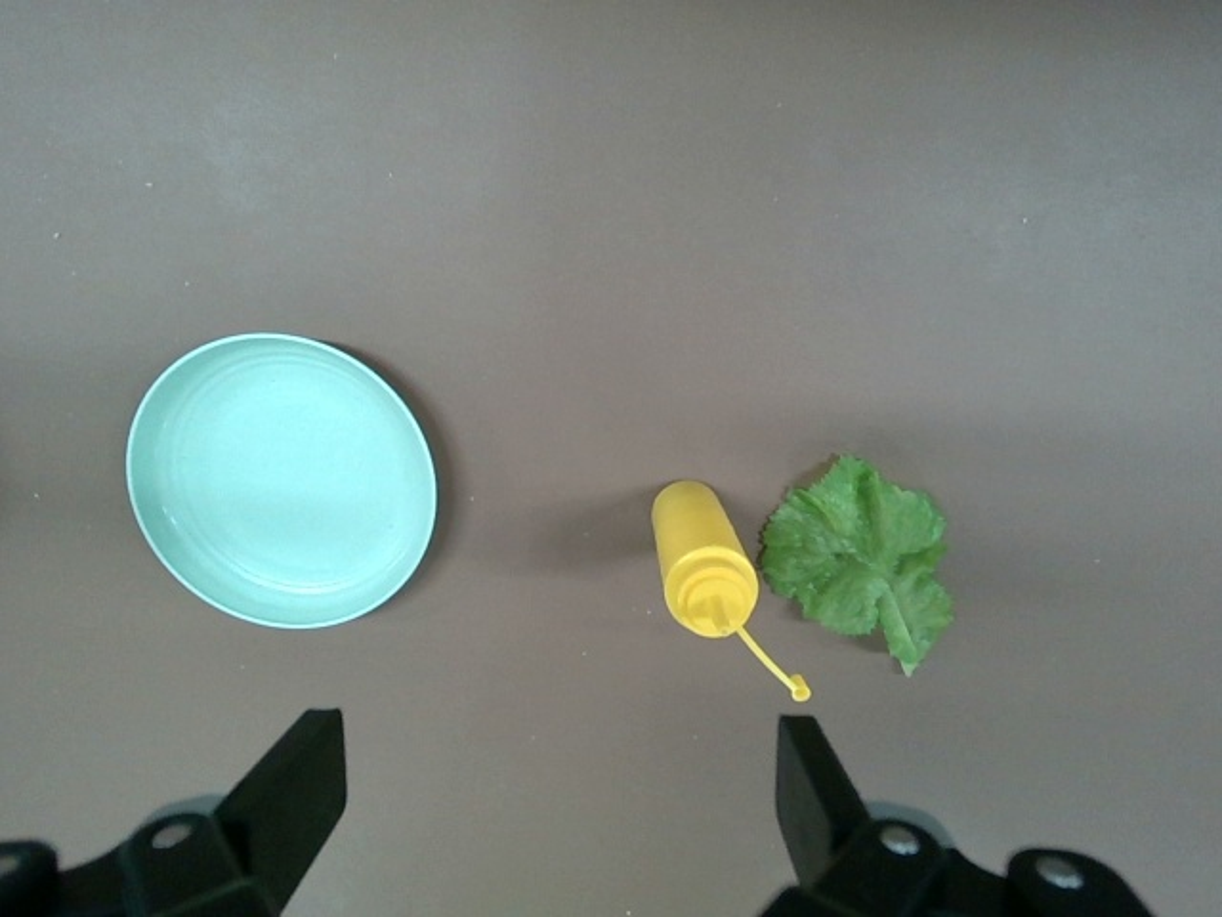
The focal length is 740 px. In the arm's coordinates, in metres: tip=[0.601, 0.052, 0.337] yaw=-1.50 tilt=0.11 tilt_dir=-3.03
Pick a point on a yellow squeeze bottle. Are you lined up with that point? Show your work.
Yellow squeeze bottle: pixel (711, 583)
Spot straight below the gripper: (591, 439)
Error right in the picture ≈ 0.060 m
Error up in the picture ≈ -0.044 m
Picture right, in the arm's axes = (cos(yaw), sin(yaw)) = (cos(-1.50), sin(-1.50)) = (0.071, -0.997)
Picture up, in the arm's axes = (-sin(yaw), cos(yaw)) = (0.997, 0.071)
Move = error right × picture right + error up × picture up = 0.060 × (0.071, -0.997) + (-0.044) × (0.997, 0.071) = (-0.040, -0.063) m
New position = tip + move = (0.601, 0.052) + (-0.040, -0.063) = (0.561, -0.011) m
Length of the move = √((-0.040)² + (-0.063)²) = 0.075 m
Lined up (within 0.02 m)? 0.075 ≥ 0.02, so no
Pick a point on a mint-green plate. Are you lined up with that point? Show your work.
Mint-green plate: pixel (281, 478)
Spot straight below the gripper: (591, 439)
Error right in the picture ≈ -0.207 m
Error up in the picture ≈ -0.022 m
Picture right, in the arm's axes = (cos(yaw), sin(yaw)) = (cos(-1.50), sin(-1.50)) = (0.071, -0.997)
Picture up, in the arm's axes = (-sin(yaw), cos(yaw)) = (0.997, 0.071)
Move = error right × picture right + error up × picture up = -0.207 × (0.071, -0.997) + (-0.022) × (0.997, 0.071) = (-0.037, 0.205) m
New position = tip + move = (0.601, 0.052) + (-0.037, 0.205) = (0.564, 0.257) m
Length of the move = √((-0.037)² + 0.205²) = 0.208 m
Lined up (within 0.02 m)? 0.208 ≥ 0.02, so no
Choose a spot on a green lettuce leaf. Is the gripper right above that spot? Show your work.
Green lettuce leaf: pixel (854, 545)
Spot straight below the gripper: (591, 439)
Error right in the picture ≈ 0.178 m
Error up in the picture ≈ -0.075 m
Picture right, in the arm's axes = (cos(yaw), sin(yaw)) = (cos(-1.50), sin(-1.50)) = (0.071, -0.997)
Picture up, in the arm's axes = (-sin(yaw), cos(yaw)) = (0.997, 0.071)
Move = error right × picture right + error up × picture up = 0.178 × (0.071, -0.997) + (-0.075) × (0.997, 0.071) = (-0.062, -0.183) m
New position = tip + move = (0.601, 0.052) + (-0.062, -0.183) = (0.539, -0.131) m
Length of the move = √((-0.062)² + (-0.183)²) = 0.193 m
Lined up (within 0.02 m)? 0.193 ≥ 0.02, so no
